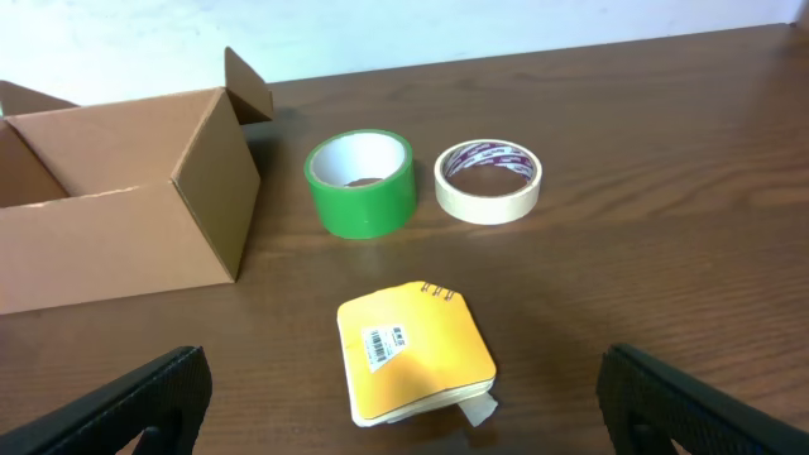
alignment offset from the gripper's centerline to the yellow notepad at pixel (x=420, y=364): Right by 10 millimetres; down by 94 millimetres
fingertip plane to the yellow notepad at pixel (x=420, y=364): 104 millimetres
